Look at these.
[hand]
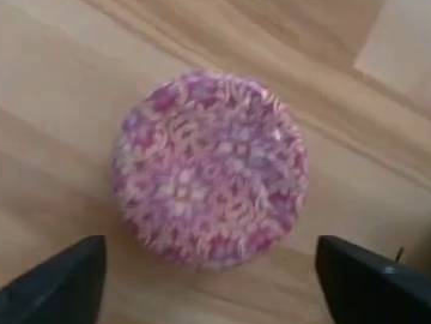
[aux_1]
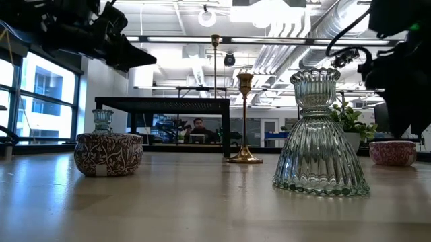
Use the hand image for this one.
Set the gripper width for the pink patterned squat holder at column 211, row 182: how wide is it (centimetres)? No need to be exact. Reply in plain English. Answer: 6 cm, roughly.
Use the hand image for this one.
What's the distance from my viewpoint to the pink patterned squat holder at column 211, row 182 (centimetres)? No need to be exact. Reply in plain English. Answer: Roughly 12 cm from the viewpoint.
